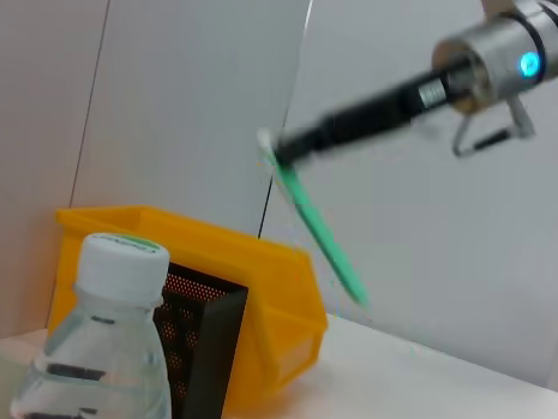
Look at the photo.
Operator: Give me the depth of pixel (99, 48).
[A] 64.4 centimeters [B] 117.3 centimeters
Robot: A
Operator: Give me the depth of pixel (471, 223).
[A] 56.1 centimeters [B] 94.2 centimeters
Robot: B
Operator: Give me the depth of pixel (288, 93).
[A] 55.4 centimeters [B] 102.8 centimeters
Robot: B
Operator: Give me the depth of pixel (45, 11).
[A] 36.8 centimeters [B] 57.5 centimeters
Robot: B
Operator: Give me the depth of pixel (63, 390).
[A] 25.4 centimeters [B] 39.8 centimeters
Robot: A
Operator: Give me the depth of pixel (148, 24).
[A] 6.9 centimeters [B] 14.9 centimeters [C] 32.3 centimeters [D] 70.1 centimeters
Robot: D
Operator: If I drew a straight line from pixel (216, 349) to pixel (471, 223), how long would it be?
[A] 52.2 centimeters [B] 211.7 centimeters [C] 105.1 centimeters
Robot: A
